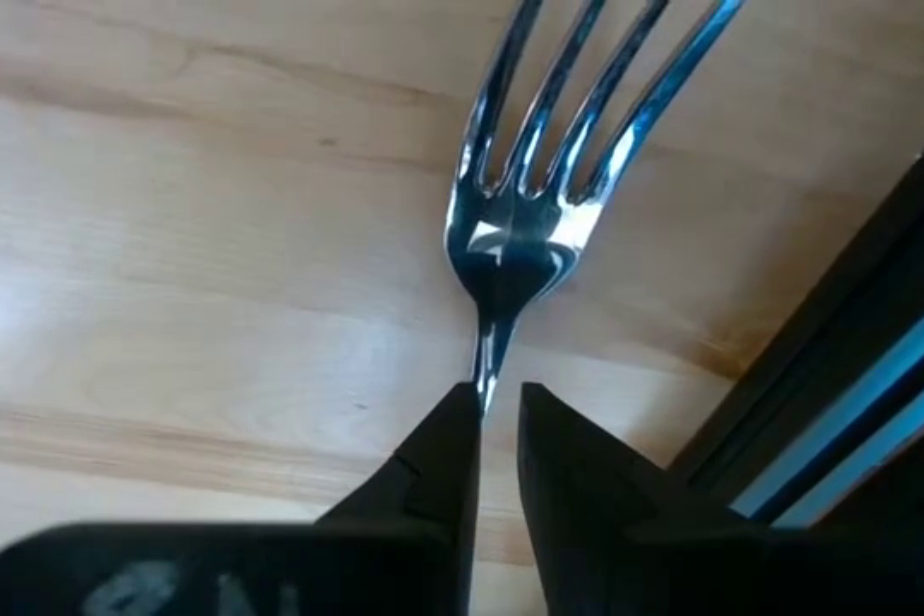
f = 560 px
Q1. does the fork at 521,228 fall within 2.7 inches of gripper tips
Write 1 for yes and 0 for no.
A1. 1

